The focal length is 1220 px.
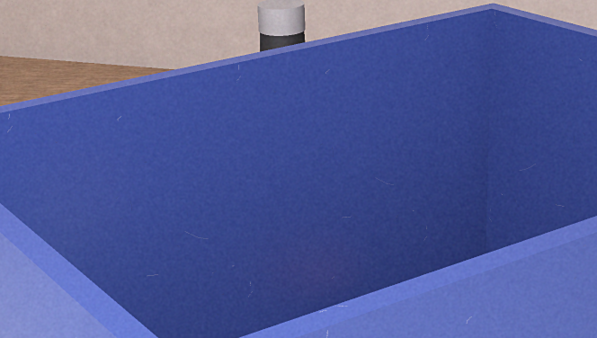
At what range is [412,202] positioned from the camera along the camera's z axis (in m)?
0.806

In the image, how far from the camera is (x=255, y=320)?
0.761 metres

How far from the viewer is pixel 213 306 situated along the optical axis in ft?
2.427

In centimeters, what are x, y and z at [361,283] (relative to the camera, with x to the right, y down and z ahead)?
(4.2, 7.5, 80.2)

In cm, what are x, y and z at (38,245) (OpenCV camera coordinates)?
(-10.0, 3.0, 47.1)

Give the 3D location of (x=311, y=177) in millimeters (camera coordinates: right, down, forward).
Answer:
(8, 5, 753)

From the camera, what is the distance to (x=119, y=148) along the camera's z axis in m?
0.673

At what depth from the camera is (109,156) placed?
0.671 metres

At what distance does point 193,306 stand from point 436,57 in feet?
0.724

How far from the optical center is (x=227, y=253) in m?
0.734

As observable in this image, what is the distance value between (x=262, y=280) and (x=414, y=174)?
0.127 meters

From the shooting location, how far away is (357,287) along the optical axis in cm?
80.1

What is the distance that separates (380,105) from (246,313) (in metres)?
0.154

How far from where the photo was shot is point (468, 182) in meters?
0.830

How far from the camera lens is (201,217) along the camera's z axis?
2.350 feet

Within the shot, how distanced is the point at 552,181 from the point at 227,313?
0.224 m
